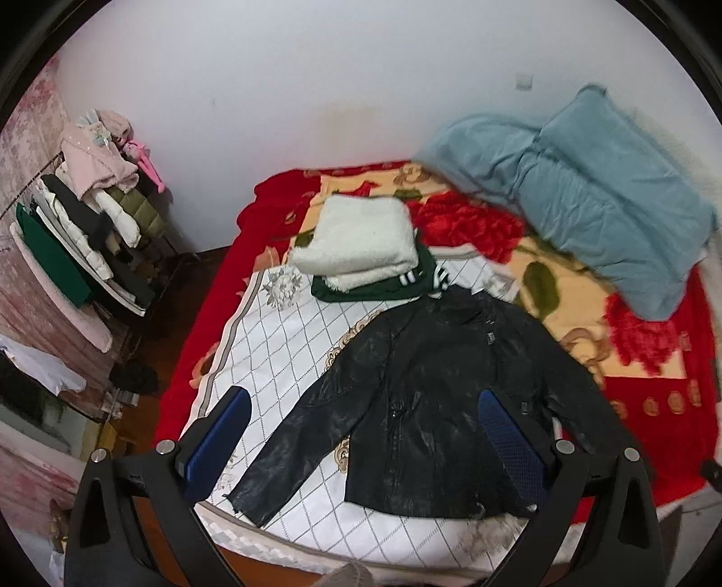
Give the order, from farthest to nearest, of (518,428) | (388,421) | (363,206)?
(363,206) → (388,421) → (518,428)

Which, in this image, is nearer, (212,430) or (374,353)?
(212,430)

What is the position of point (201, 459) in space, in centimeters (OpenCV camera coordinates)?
(-5.0, 4.9, 6.8)

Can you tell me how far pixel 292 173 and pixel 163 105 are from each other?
0.664 m

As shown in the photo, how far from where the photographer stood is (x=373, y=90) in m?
0.670

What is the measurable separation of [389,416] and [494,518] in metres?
0.185

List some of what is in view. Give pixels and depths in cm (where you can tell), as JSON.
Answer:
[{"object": "white diamond-patterned sheet", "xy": [289, 334]}, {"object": "black leather-look jacket", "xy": [433, 407], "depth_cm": 32.0}, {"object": "bed", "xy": [203, 334]}]

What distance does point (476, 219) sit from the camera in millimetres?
551

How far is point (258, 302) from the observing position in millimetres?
519

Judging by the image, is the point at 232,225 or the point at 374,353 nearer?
the point at 374,353

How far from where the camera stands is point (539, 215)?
45.6 centimetres

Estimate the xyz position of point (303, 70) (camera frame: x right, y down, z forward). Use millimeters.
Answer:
(-176, -724, 628)

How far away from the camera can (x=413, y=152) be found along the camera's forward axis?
2.707 ft

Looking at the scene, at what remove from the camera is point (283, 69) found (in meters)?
0.622

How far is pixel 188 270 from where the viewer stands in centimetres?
140.1

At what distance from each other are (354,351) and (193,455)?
0.328m

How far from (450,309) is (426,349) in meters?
0.077

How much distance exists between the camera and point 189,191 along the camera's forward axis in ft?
3.426
